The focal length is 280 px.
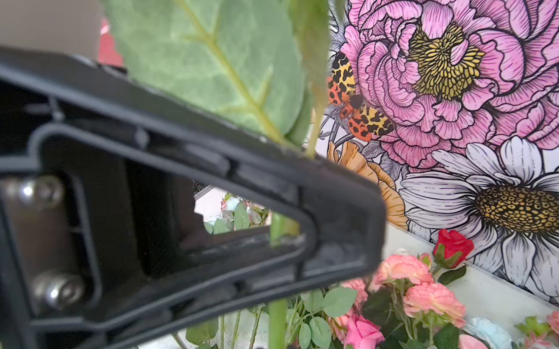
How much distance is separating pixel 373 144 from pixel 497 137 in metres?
0.191

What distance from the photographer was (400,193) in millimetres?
557

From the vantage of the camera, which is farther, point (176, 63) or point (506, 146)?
point (506, 146)

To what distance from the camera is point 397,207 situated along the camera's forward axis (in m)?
0.579

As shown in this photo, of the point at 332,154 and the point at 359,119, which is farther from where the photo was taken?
the point at 332,154

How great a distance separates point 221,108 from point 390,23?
441mm

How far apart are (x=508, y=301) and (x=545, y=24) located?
1.205 ft

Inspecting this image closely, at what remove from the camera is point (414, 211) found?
0.554 metres

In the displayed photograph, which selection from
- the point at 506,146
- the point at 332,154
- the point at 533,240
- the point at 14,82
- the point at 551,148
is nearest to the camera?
the point at 14,82

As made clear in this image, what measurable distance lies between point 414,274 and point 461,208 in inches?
6.41

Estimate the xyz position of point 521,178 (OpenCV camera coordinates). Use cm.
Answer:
(33.2, 0.6, 39.7)

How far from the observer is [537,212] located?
0.404m

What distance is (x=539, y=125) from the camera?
35.8cm

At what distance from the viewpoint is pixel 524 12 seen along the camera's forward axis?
0.325m

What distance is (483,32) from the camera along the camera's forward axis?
358mm

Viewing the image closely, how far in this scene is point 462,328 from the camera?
373 millimetres

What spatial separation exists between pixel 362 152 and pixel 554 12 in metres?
0.311

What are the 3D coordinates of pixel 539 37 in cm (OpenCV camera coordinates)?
(28.1, -13.7, 32.5)

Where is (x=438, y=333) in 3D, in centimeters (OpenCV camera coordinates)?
(21.0, 19.7, 36.7)

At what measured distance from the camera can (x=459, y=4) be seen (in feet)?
1.184

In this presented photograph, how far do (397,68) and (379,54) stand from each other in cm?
3.4

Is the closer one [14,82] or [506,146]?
[14,82]

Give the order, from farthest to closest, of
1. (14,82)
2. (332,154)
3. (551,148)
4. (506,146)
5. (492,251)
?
(332,154)
(492,251)
(506,146)
(551,148)
(14,82)
